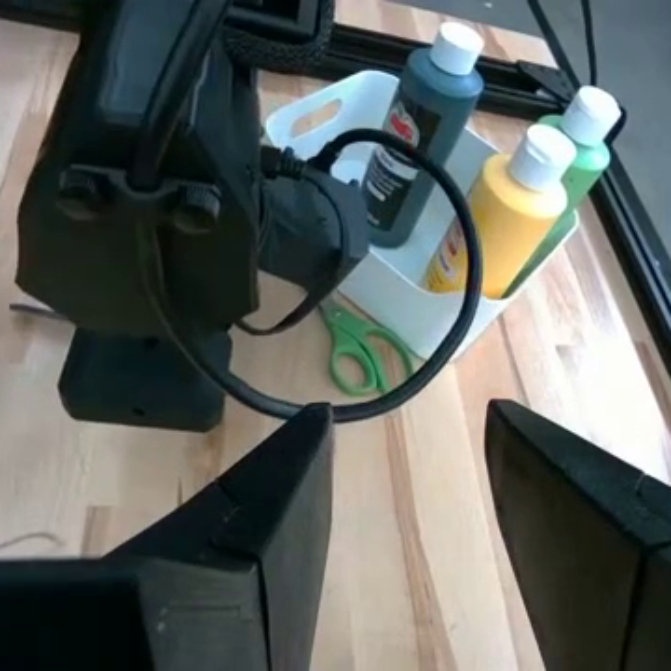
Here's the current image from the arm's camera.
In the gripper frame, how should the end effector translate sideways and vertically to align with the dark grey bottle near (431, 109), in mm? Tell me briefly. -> Shift 30 millimeters to the right and 54 millimeters up.
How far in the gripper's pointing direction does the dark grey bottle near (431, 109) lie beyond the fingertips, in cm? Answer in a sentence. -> Measured along the approach axis, the fingertips are short of the dark grey bottle near (431, 109) by 29.4 centimeters.
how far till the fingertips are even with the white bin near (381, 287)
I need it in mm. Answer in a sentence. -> In the pointing direction, the distance still to close between the jaws and the white bin near (381, 287) is 280 millimeters.
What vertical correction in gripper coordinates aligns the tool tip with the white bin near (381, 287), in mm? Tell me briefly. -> It's 54 millimeters down.
